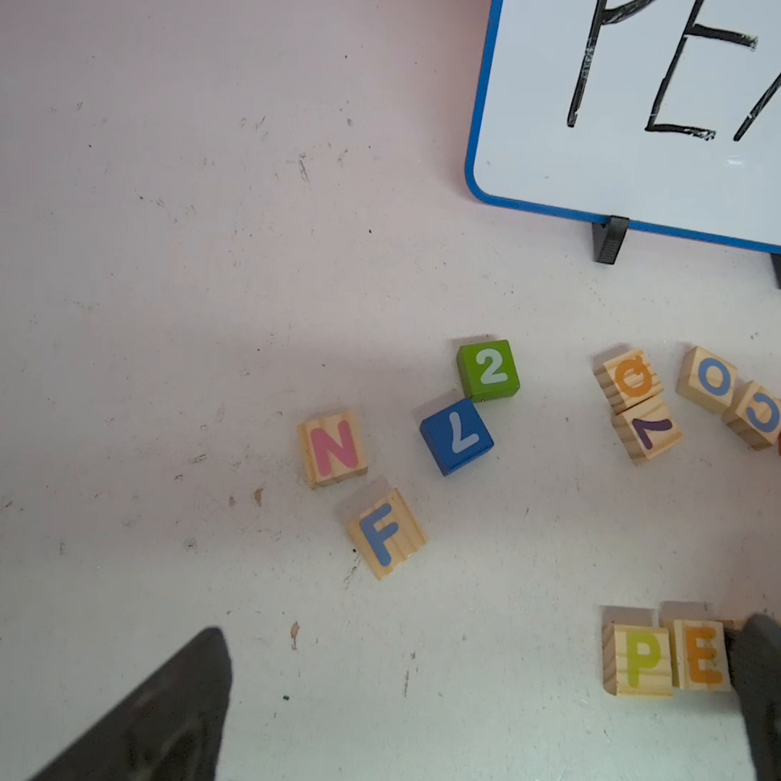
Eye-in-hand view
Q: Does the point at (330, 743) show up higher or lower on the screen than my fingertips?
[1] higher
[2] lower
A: 2
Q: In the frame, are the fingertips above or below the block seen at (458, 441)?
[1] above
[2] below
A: 2
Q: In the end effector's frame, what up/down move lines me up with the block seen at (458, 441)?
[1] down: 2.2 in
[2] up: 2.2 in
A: 1
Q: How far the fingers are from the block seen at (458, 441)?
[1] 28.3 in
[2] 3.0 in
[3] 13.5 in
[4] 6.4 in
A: 4
